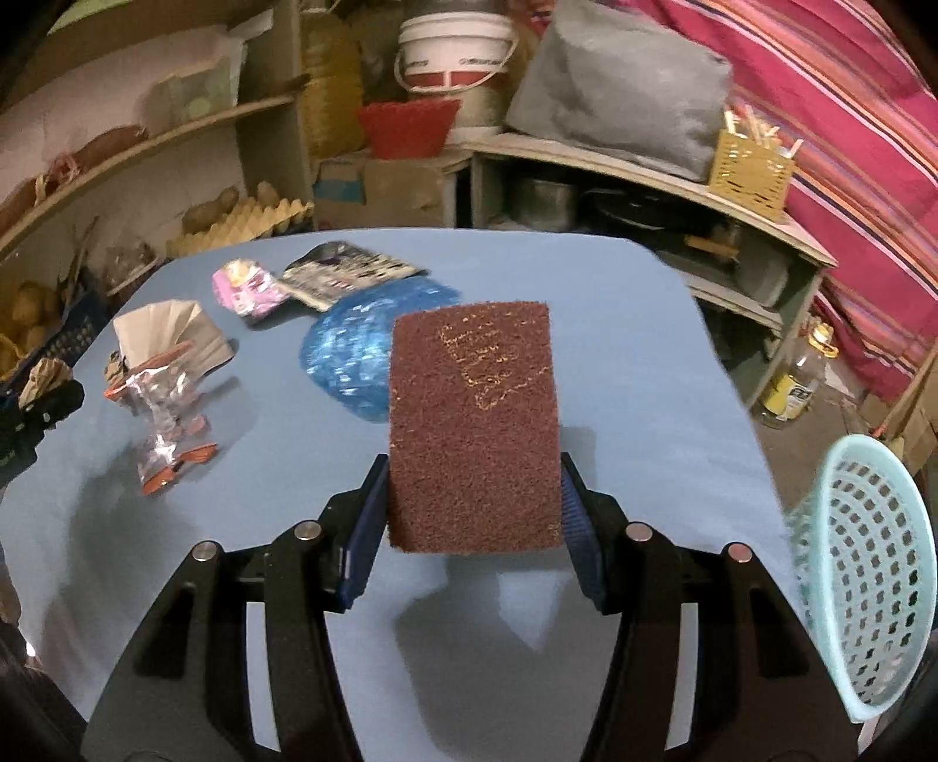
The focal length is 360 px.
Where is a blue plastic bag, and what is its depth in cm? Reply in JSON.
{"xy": [346, 350], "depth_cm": 20.7}
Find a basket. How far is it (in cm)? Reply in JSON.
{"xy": [750, 176], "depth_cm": 42.1}
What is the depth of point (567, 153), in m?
0.57
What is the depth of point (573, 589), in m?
0.14
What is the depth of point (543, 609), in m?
0.14
